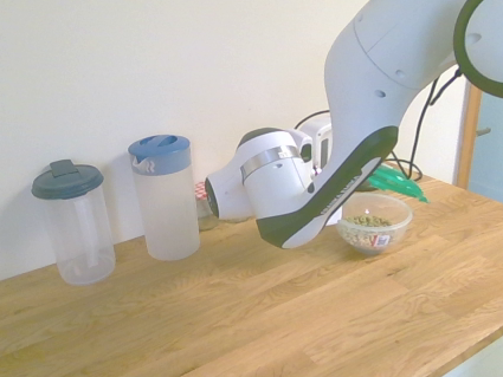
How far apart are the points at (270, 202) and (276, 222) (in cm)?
3.0
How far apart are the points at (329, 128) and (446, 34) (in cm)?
35.6
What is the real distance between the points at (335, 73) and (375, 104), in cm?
5.6
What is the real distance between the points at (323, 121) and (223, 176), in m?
0.21
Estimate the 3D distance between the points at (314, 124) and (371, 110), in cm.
28.6
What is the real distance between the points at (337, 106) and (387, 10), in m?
0.12
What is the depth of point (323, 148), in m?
0.81
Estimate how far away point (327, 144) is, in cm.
80.2
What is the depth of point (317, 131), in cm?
77.6
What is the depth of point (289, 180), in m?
0.65
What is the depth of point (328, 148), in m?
0.81
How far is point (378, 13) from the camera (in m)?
0.46
